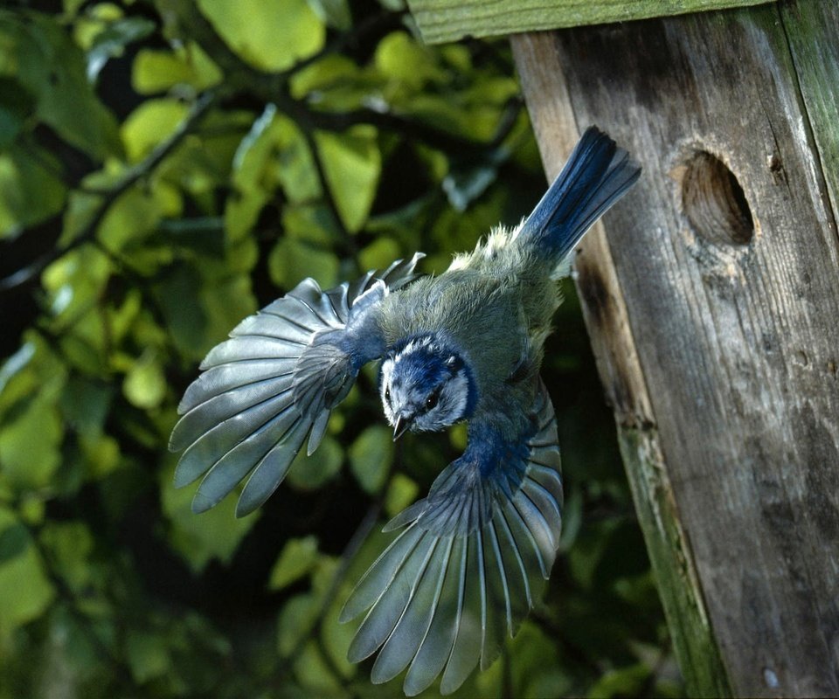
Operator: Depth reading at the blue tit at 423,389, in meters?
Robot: 0.340
